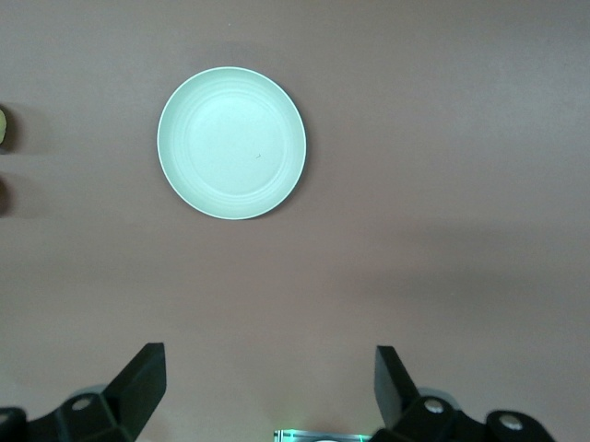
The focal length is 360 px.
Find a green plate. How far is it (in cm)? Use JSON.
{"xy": [231, 143], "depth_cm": 55.6}
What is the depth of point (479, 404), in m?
0.630
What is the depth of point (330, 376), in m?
0.635
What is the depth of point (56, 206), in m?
0.597
